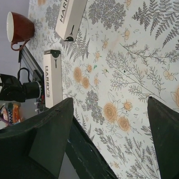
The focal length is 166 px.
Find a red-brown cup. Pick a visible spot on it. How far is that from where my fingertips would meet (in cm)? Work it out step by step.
Where the fingertips would meet: pixel (110, 101), depth ~ 14.9 cm
Red-brown cup: pixel (19, 27), depth ~ 60.1 cm
Ahead = object depth - fingertip depth = 60.1 - 14.9 = 45.2 cm
Right of the fingertips ~ -33.8 cm
Down from the fingertips ~ -21.1 cm
Distance = sqrt(ahead**2 + right**2 + down**2) = sqrt(45.2**2 + (-33.8)**2 + (-21.1)**2) = 60.3 cm
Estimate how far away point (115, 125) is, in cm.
33.9
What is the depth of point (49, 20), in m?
0.542
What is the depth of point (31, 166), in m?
0.073
